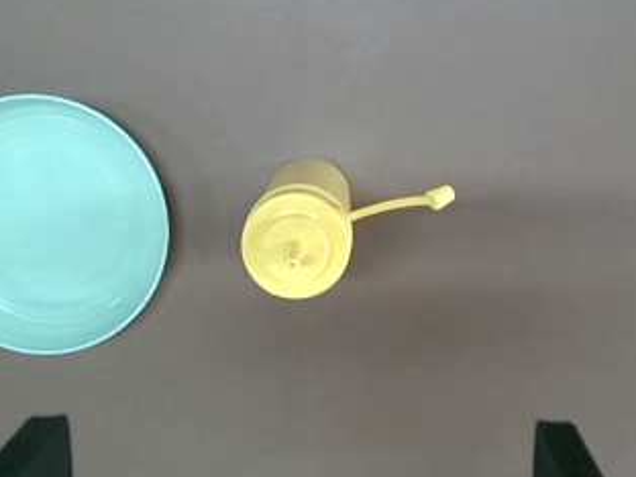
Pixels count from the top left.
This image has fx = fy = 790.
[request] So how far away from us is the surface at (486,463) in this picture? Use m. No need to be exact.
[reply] 0.65
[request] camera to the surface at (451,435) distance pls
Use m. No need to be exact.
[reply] 0.64
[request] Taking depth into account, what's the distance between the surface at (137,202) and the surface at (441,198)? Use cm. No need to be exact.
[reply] 26
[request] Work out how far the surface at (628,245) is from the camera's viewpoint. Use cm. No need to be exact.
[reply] 60
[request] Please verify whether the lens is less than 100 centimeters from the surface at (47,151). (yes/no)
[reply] Yes.
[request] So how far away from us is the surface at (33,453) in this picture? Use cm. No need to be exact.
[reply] 14
